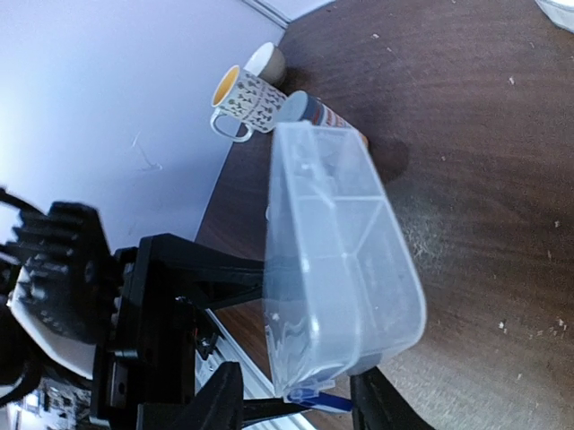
<question>Can you tell if the surface at (x=522, y=64) is closer to the camera than the surface at (x=149, y=70)?
Options: No | Yes</question>
<answer>Yes</answer>
<question>Determine the distance from the surface at (x=381, y=117) to the surface at (x=162, y=345).
Options: 66 centimetres | 34 centimetres</question>
<answer>34 centimetres</answer>
<question>Now determine: the surface at (x=159, y=150) or the surface at (x=381, y=117), which is farther from the camera?
Options: the surface at (x=381, y=117) | the surface at (x=159, y=150)</question>
<answer>the surface at (x=159, y=150)</answer>
<question>Estimate the distance between the camera and the surface at (x=162, y=345).
Options: 14 centimetres | 8 centimetres | 5 centimetres</question>
<answer>14 centimetres</answer>
<question>How far do you reckon the surface at (x=149, y=70) is from the surface at (x=159, y=150)?
Options: 77 centimetres | 20 centimetres | 39 centimetres</question>
<answer>20 centimetres</answer>
<question>How far off is the surface at (x=546, y=314) from whoever took this picture?
Options: 16 centimetres | 8 centimetres</question>
<answer>16 centimetres</answer>
